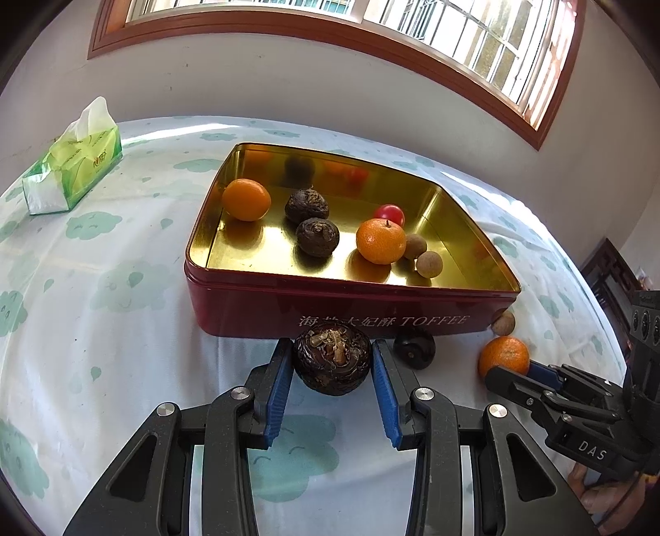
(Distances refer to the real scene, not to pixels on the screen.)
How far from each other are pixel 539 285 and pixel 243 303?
40.8 centimetres

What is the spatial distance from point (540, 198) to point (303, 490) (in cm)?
128.0

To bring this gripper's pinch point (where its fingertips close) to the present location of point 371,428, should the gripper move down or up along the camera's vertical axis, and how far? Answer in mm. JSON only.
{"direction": "down", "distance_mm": 44}

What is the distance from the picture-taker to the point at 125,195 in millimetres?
188

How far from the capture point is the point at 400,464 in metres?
0.104

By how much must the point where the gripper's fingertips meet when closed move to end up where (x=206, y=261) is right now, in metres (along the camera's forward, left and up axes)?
(0.027, 0.085, 0.047)

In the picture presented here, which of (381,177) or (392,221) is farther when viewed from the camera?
(381,177)

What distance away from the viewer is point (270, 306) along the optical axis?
11.8cm

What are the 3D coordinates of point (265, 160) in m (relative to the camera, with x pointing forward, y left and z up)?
(0.226, 0.066, 0.118)

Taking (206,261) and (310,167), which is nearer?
(206,261)

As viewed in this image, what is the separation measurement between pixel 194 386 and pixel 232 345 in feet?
0.106

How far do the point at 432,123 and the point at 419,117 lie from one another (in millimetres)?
47

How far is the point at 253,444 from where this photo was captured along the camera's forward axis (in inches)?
2.61

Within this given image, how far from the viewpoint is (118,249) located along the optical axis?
0.475 feet

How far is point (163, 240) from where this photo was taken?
6.49 inches

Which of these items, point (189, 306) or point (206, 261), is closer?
point (189, 306)

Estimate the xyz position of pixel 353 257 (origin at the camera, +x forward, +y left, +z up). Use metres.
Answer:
(0.210, -0.018, 0.018)

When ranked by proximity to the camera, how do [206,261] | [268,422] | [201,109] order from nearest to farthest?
[268,422], [206,261], [201,109]

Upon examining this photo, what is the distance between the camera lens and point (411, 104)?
0.546 meters

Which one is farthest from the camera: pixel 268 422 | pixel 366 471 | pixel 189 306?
pixel 189 306

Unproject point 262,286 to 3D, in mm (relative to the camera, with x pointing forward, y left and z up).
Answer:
(108, 30, -3)

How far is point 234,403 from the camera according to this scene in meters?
0.073

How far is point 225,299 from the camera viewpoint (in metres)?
0.109

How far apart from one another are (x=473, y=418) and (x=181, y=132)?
1.660ft

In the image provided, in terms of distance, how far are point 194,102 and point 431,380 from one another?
2.408 feet

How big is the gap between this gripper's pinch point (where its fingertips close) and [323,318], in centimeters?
1.5

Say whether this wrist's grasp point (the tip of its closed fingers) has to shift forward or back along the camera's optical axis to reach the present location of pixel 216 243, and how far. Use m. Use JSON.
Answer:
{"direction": "forward", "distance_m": 0.045}
